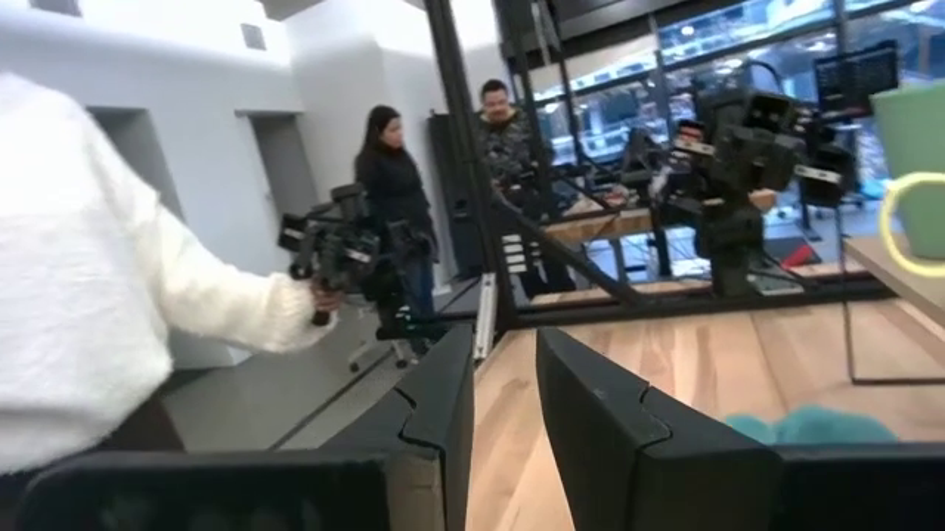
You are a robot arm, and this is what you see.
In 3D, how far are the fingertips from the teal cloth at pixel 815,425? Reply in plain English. The Euclidean distance from the gripper fingertips to the teal cloth is 30.9 centimetres.
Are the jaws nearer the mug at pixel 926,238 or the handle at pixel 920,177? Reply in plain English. Of the mug at pixel 926,238 and the handle at pixel 920,177, the one closer to the gripper's fingertips is the handle.
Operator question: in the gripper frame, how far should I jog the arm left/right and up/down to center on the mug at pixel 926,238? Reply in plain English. In the end effector's frame, pointing the fingers straight at the mug at pixel 926,238 calls for a shift of 31.9 centimetres right and 4.8 centimetres down.
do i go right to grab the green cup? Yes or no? Yes.
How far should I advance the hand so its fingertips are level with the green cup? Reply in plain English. The approach depth from the fingertips to the green cup is about 23.7 centimetres.
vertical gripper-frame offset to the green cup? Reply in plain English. According to the wrist camera, the green cup sits relative to the claw's center line at 4.1 centimetres up.
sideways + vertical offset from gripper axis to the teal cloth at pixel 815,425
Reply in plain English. The alignment correction needed for the teal cloth at pixel 815,425 in the gripper's own frame is 21.6 centimetres right and 15.4 centimetres down.
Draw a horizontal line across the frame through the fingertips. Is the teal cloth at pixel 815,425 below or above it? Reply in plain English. The teal cloth at pixel 815,425 appears below the fingertips in the frame.
